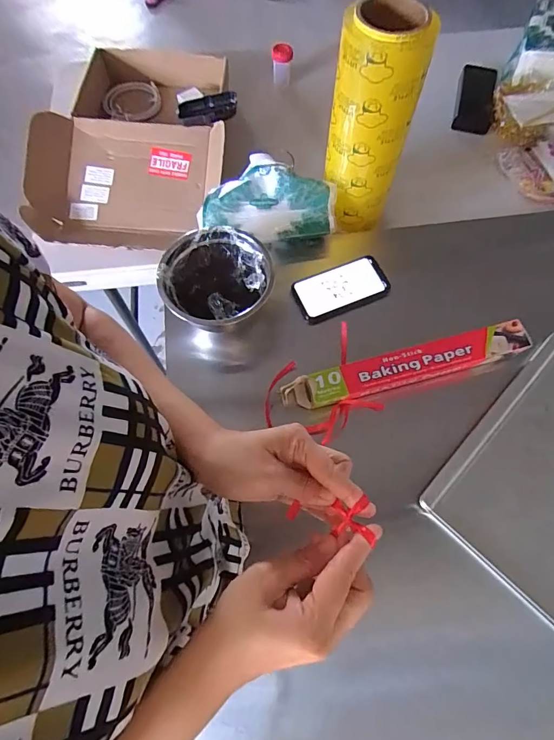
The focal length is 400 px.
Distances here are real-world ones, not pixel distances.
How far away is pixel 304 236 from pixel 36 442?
0.526 meters

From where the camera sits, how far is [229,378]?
2.166ft

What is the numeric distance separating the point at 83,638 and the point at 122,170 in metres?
0.781

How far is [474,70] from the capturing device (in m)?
0.859

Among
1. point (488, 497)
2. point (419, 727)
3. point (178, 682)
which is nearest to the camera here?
point (178, 682)

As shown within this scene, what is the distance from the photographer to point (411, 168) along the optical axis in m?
0.814

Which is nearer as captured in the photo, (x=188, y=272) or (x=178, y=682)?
(x=178, y=682)

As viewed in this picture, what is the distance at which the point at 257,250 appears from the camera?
567mm

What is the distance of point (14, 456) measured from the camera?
188 mm

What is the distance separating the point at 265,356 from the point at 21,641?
50.5 centimetres

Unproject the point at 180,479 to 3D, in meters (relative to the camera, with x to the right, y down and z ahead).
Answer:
(-0.070, 0.080, 0.291)

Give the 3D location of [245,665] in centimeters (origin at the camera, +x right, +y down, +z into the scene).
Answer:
(-1.9, 17.8, 24.1)

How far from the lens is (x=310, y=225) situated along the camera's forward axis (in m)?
0.628

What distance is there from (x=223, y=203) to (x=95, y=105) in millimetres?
548

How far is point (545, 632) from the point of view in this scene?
0.459 m

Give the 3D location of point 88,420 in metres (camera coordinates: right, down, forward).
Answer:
(-0.104, 0.028, 0.222)

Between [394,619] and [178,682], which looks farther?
[394,619]

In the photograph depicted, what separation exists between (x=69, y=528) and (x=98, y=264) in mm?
592

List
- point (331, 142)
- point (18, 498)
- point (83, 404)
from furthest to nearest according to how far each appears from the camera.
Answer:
1. point (331, 142)
2. point (83, 404)
3. point (18, 498)

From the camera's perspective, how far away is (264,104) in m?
0.952

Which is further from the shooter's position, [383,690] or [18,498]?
[383,690]

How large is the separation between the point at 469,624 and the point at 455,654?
3.7 cm

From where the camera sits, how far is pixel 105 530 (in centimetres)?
23.3
